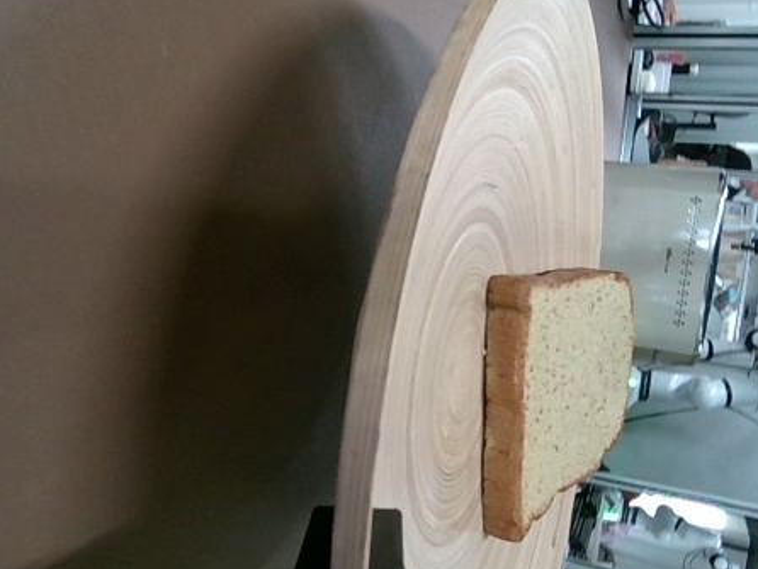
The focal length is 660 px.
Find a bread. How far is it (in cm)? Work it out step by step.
Position in the image: (560, 325)
Endpoints: (556, 492), (561, 270)
Apparent size = √((561 − 556)² + (492 − 270)²) = 222 px
Real size ≈ 10.5 cm
Depth = focal length × real size / apparent size = 660 × 10.5 / 222 = 31.2 cm
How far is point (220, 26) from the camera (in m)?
0.157
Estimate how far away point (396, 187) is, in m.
0.137
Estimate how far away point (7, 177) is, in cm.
11.1
